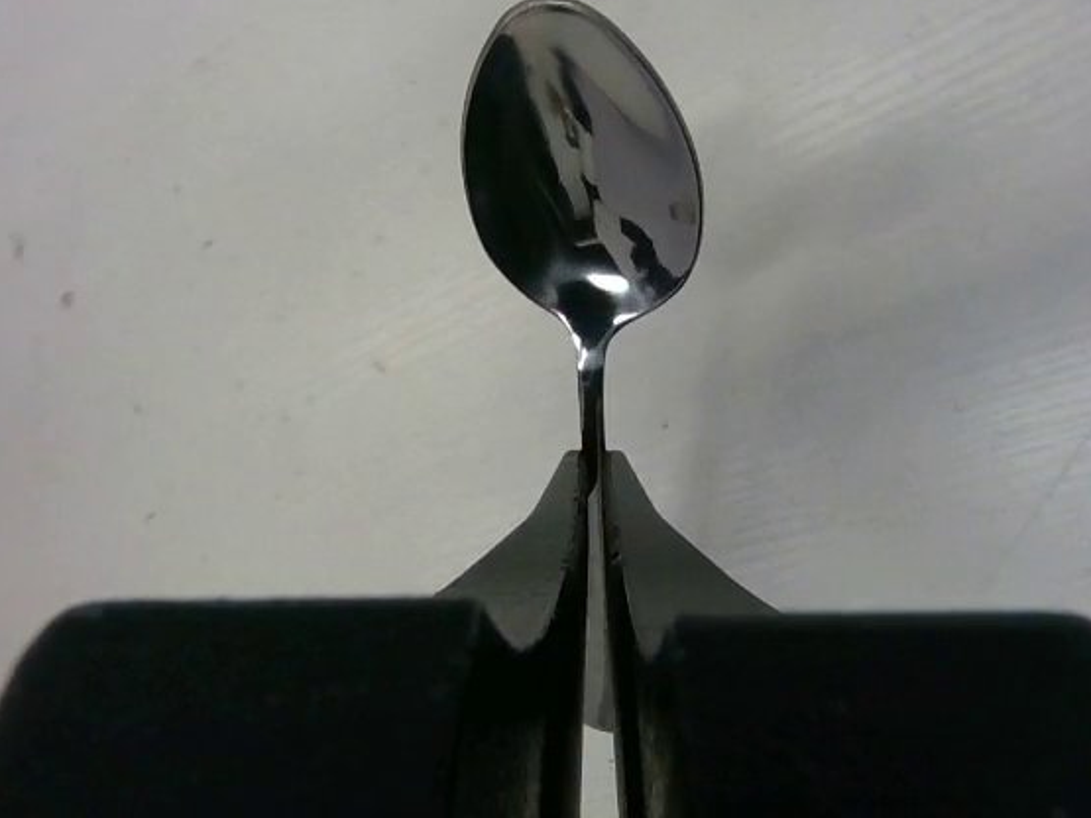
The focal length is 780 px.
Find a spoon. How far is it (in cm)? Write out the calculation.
Location: (582, 183)
Edges: (519, 289), (700, 223)
Size in the image = √((700 - 519)² + (289 - 223)²) = 193 px
Real size ≈ 3.3 cm
Depth = focal length × real size / size in the image = 780 × 3.3 / 193 = 13.3 cm
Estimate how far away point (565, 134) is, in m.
0.125
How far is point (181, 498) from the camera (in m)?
0.282
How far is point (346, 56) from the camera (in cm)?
22.4
